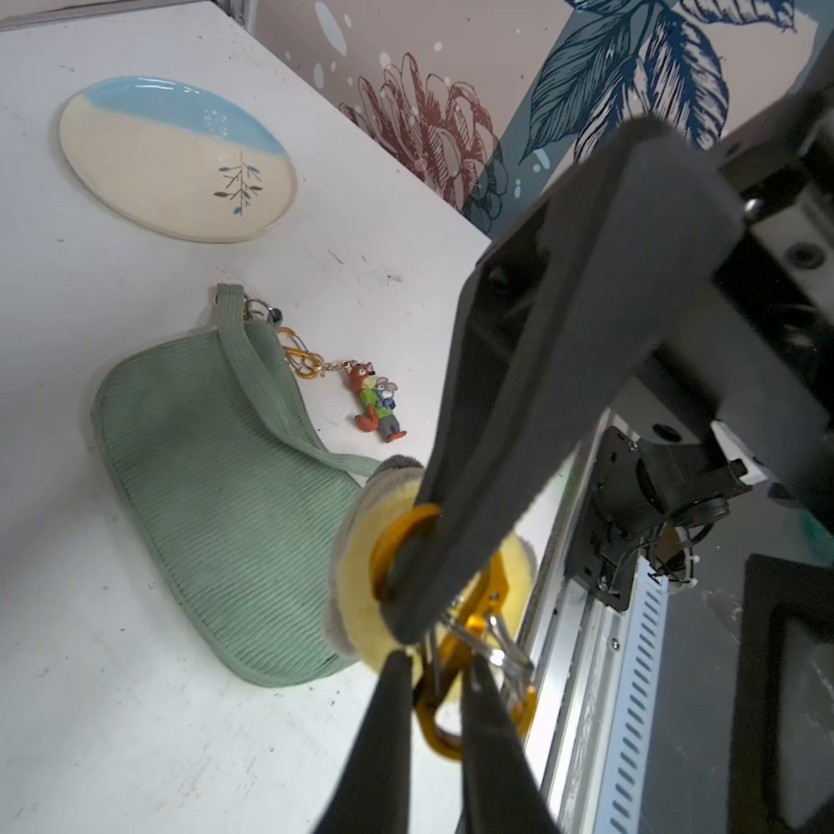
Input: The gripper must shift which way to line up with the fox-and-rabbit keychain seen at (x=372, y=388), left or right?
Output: left
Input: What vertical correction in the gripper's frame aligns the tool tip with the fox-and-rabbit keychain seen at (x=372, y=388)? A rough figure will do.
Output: 9 cm down
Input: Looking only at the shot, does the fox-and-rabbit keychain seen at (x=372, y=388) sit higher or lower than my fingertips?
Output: higher
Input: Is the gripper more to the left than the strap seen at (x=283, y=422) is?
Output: no
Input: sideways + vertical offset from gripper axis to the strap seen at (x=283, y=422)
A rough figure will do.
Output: 12 cm left, 9 cm down
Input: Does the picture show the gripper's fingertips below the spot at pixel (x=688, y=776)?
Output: no
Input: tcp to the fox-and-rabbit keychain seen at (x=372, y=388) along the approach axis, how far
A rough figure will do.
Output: roughly 33 cm
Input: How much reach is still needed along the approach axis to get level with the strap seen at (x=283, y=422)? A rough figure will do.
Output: roughly 25 cm
